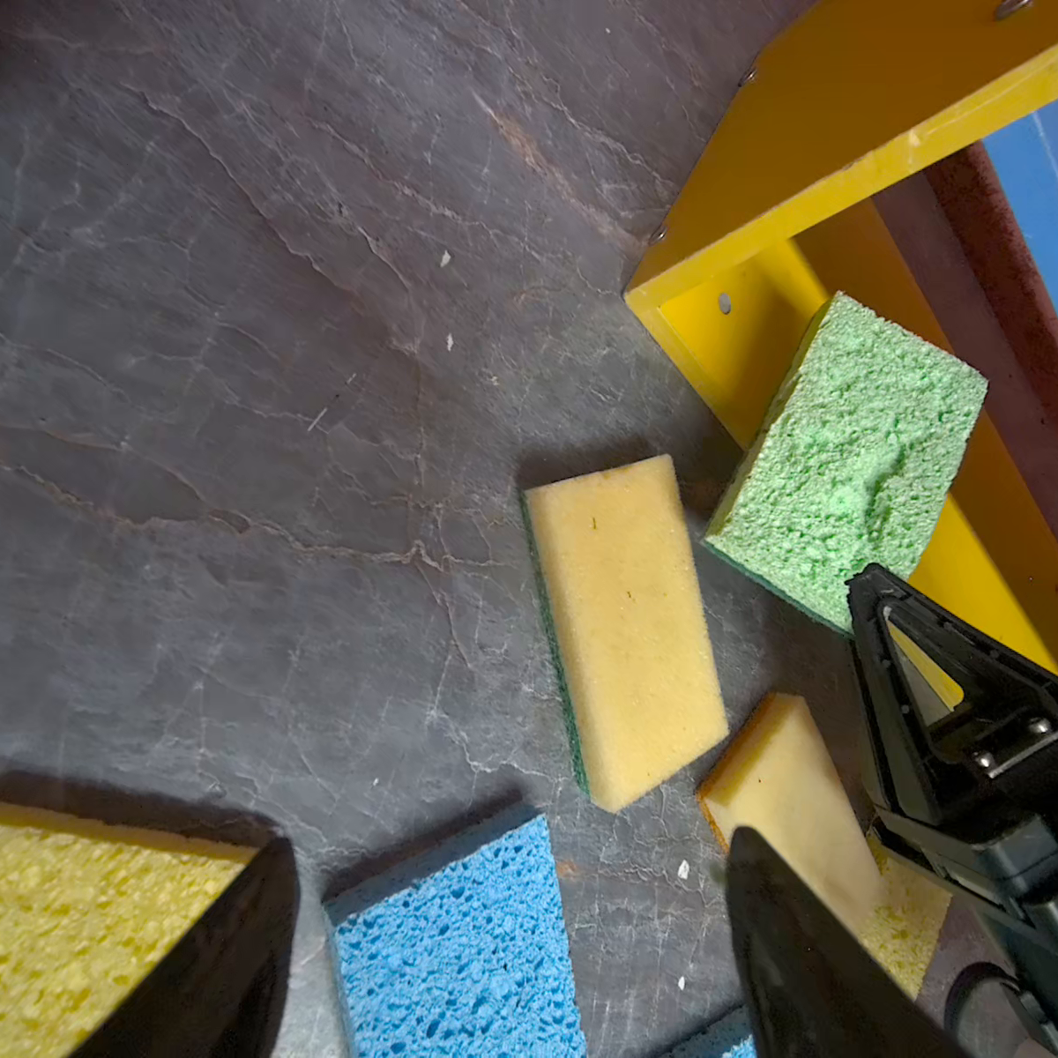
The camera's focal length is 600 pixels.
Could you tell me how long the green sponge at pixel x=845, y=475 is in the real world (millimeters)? 115 millimeters
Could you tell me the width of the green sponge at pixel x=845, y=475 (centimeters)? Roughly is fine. 8 centimeters
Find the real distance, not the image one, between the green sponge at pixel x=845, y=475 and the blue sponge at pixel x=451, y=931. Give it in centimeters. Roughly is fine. 21 centimeters
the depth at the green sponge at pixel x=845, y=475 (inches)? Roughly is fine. 9 inches
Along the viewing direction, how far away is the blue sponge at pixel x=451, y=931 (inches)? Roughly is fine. 7 inches
